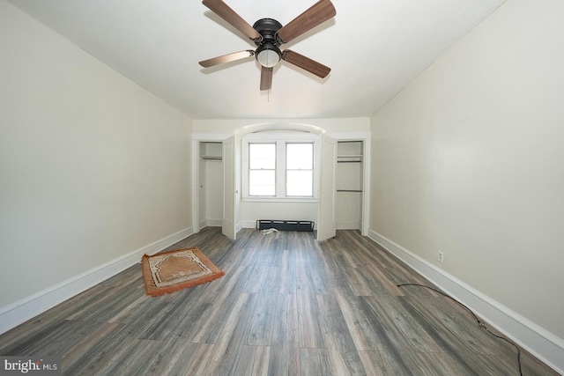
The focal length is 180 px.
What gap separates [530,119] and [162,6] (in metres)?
2.90

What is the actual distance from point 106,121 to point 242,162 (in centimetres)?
272

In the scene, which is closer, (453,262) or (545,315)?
(545,315)

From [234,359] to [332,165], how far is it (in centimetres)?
337

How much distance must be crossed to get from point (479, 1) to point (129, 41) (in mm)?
3125

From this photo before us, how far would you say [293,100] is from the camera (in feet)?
10.1

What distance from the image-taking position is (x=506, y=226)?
141cm

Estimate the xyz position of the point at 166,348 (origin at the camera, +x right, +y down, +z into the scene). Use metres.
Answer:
(-0.81, 1.12, 1.26)

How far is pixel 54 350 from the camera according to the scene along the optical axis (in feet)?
4.05

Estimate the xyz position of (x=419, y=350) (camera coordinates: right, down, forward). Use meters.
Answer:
(0.96, 1.14, 1.26)

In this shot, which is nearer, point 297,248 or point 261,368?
point 261,368

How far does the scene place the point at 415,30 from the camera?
1.67 m

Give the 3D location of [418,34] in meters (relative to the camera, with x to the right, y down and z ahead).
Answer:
(1.30, -1.46, 1.72)

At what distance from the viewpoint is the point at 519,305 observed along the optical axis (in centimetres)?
132

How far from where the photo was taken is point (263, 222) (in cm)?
441

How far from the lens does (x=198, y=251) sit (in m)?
2.99

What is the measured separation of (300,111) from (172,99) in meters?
2.27

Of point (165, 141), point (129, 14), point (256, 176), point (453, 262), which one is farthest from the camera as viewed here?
point (256, 176)

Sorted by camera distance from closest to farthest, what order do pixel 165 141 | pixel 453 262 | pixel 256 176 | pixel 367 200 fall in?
1. pixel 453 262
2. pixel 165 141
3. pixel 367 200
4. pixel 256 176

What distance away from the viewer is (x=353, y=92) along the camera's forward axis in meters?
2.83

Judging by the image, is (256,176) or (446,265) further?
(256,176)

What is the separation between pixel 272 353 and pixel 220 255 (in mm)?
1873

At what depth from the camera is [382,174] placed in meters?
3.34
